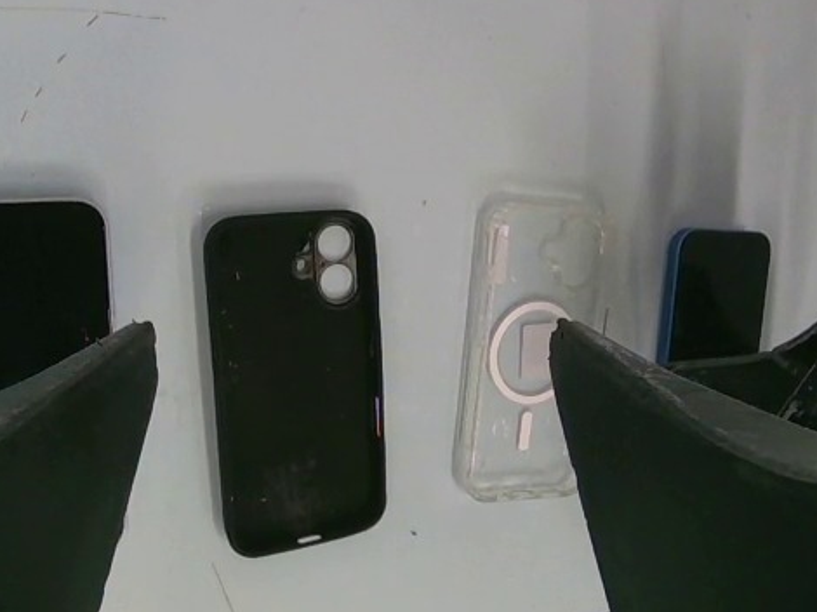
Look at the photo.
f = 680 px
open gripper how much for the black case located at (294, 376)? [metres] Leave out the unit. 0.077
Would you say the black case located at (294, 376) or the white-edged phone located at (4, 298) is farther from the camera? black case
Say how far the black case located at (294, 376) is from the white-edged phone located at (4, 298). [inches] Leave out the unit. 4.8
